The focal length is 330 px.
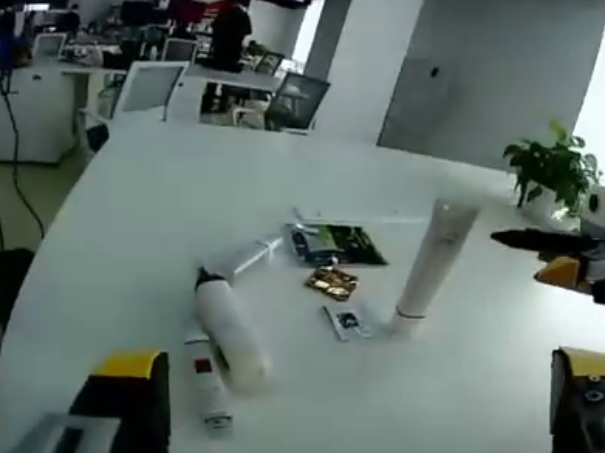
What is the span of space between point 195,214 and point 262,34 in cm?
561.6

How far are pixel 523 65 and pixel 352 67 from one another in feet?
5.267

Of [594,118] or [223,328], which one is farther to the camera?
[594,118]

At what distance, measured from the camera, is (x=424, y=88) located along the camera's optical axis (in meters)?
3.309

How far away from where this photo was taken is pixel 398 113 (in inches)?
147.53

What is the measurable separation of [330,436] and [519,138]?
2894 mm

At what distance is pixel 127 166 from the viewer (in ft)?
2.114

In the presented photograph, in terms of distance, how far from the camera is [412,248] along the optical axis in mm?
591

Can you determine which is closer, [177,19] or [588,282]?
[588,282]

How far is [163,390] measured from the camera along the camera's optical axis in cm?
9.6

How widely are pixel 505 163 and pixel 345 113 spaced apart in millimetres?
1561

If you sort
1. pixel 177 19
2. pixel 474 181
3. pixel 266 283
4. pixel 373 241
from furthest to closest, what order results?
pixel 177 19 → pixel 474 181 → pixel 373 241 → pixel 266 283

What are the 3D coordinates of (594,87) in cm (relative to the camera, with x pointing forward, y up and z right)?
(158.8, 108.2, 221.9)

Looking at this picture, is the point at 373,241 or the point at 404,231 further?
the point at 404,231

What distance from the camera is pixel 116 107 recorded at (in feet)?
4.595

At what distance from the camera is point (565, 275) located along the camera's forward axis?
0.729 feet

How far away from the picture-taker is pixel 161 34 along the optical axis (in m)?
3.453

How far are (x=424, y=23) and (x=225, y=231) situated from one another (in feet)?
13.235

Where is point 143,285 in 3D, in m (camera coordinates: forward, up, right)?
(0.373, -0.074, -0.203)

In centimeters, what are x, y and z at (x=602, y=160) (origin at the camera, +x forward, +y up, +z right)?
(162.7, 47.8, 221.0)

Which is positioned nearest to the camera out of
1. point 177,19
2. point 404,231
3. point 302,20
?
point 404,231

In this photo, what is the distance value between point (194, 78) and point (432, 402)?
7.761 feet

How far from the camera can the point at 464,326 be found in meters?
0.411
